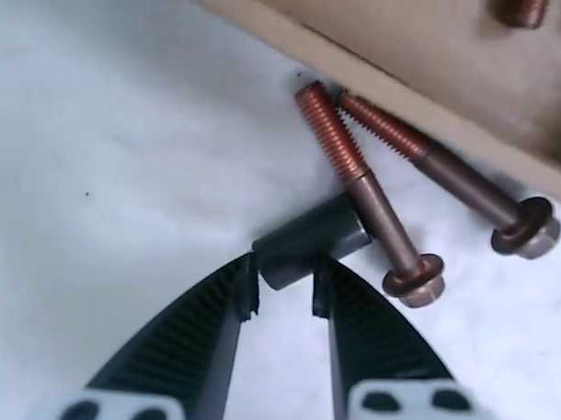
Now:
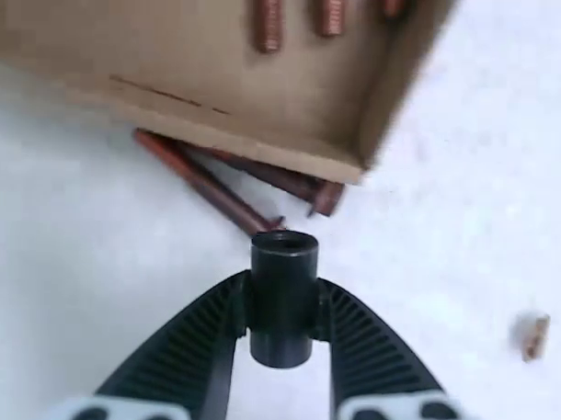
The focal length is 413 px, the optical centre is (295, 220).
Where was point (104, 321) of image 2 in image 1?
hidden
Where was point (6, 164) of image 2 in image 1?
[94, 101]
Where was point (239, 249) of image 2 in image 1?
[367, 267]
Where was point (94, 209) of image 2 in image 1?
[199, 183]
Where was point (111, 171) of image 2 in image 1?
[236, 139]
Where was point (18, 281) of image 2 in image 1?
[70, 257]
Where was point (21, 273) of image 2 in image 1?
[76, 247]
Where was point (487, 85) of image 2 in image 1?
out of view
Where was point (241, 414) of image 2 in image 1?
out of view
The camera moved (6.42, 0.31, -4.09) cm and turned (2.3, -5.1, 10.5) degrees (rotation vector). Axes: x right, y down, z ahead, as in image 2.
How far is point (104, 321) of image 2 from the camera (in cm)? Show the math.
Same point in image 1: hidden, so can't triangulate
Estimated depth: about 18.9 cm
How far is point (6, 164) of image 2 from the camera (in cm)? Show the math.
Same point in image 1: (94, 101)
Lens distortion: small
Without the rotation = (94, 101) rotated by (-2.3, 5.1, -10.5) degrees = (123, 156)
Disparity in x = 123 - 6 = 117 px
Pixels from centre = 123 - 295 = -172 px
Depth = (focal length * move right - pixels from centre * move ahead) / disparity = (413 * 6.42 - (-172) * (-4.09)) / 117 = (2651.46 - 703.48) / 117 = 1947.98 / 117 = 16.6 cm
